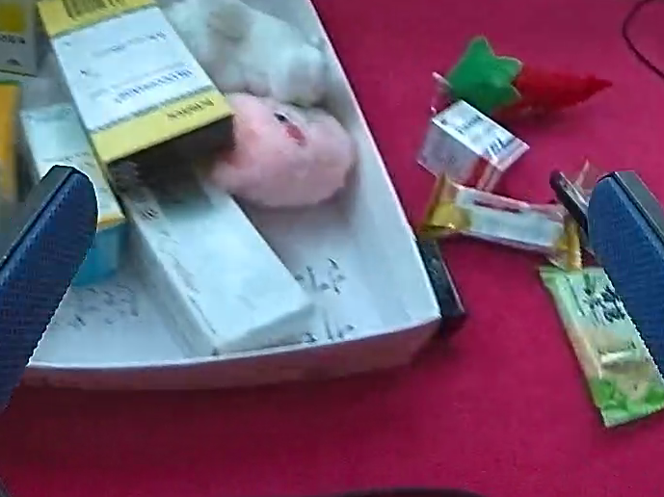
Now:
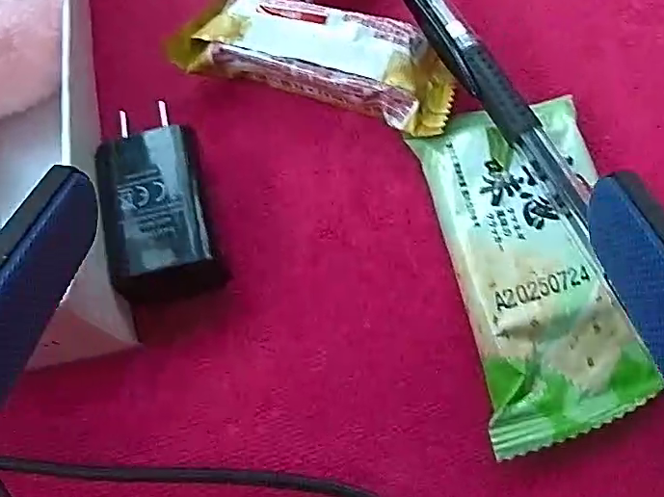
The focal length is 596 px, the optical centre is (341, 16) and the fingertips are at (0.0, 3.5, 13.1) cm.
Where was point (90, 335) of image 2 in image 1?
[391, 354]
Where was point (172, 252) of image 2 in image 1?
[449, 308]
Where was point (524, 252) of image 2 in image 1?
[607, 332]
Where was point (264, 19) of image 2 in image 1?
[484, 210]
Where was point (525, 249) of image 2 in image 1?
[608, 330]
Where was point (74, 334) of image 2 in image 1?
[377, 353]
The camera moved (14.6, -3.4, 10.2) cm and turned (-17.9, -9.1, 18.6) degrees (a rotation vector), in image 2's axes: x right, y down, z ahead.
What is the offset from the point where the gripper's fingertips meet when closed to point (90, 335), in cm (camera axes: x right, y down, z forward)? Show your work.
In image 1: (391, 354)
Lens distortion: too large to triangulate
Estimated depth ≈ 11.6 cm
Right of the camera ≈ -5.9 cm
Down from the camera ≈ 7.5 cm
Offset = (right, down, depth) − fingertips = (-5.9, 7.5, 11.6) − (0.0, 3.5, 13.1) = (-5.9, 4.0, -1.5) cm
Between the fingers? no
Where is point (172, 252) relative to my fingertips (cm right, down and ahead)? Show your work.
In image 1: (449, 308)
Lens distortion: too large to triangulate
Estimated depth ≈ 13.2 cm
Right of the camera ≈ -4.1 cm
Down from the camera ≈ 5.7 cm
Offset = (right, down, depth) − fingertips = (-4.1, 5.7, 13.2) − (0.0, 3.5, 13.1) = (-4.1, 2.2, 0.1) cm
Between the fingers? no
